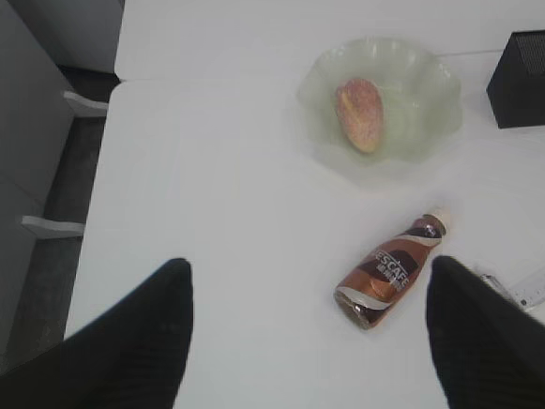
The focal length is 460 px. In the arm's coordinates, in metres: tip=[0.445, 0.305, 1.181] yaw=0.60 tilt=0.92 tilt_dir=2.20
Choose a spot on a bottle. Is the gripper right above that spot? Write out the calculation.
Bottle: pixel (386, 273)
Going straight down, the gripper lands: below the picture
Error right in the picture ≈ 0.076 m
Error up in the picture ≈ 0.126 m
Picture right, in the arm's axes = (cos(yaw), sin(yaw)) = (cos(0.60), sin(0.60)) = (0.825, 0.565)
Picture up, in the arm's axes = (-sin(yaw), cos(yaw)) = (-0.565, 0.825)
Move = error right × picture right + error up × picture up = 0.076 × (0.825, 0.565) + 0.126 × (-0.565, 0.825) = (-0.008, 0.147) m
New position = tip + move = (0.445, 0.305) + (-0.008, 0.147) = (0.437, 0.452) m
Distance to move = √((-0.008)² + 0.147²) = 0.147 m
Lined up (within 0.02 m)? 0.147 ≥ 0.02, so no
